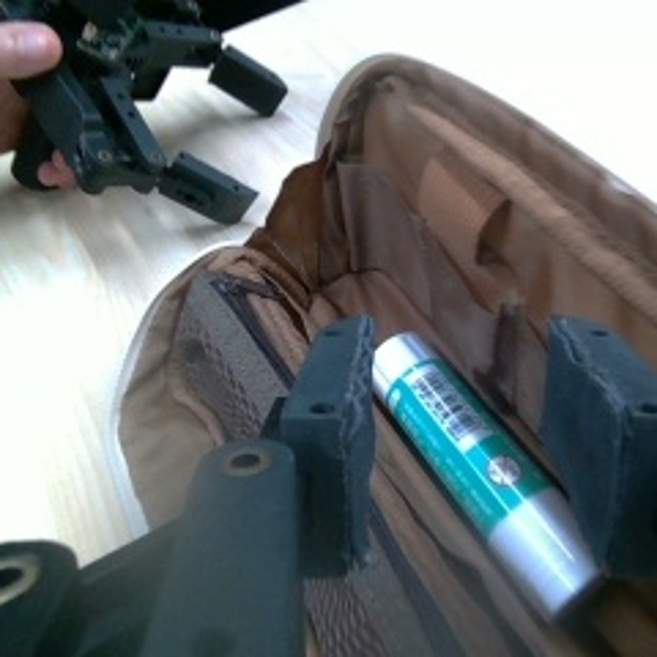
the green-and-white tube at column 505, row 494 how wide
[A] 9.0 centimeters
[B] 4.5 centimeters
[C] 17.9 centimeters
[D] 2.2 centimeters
D
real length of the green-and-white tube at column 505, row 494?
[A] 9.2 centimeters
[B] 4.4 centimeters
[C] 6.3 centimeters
A
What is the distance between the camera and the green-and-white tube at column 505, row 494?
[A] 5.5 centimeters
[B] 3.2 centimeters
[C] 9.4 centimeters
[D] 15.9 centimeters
D
